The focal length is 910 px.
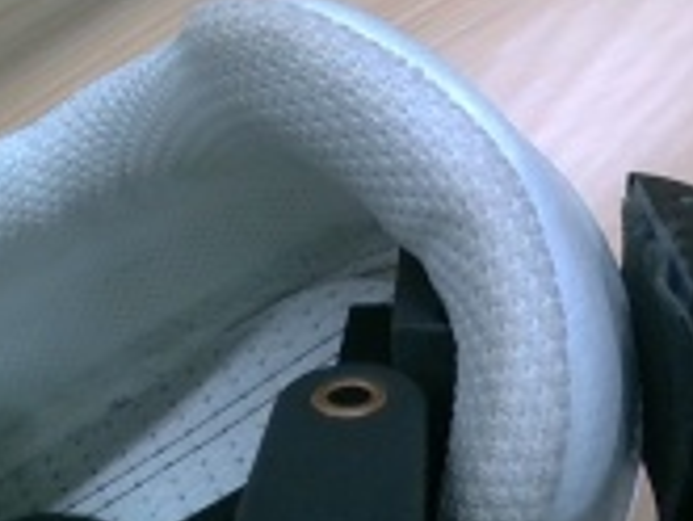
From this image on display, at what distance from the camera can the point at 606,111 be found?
209 mm

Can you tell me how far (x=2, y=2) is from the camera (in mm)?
231

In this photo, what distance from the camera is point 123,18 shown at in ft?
0.743

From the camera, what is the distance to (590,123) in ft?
0.684

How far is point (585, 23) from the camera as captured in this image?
216 mm

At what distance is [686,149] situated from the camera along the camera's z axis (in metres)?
0.205

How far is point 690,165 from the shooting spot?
8.00 inches

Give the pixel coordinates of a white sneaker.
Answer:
[98,262]
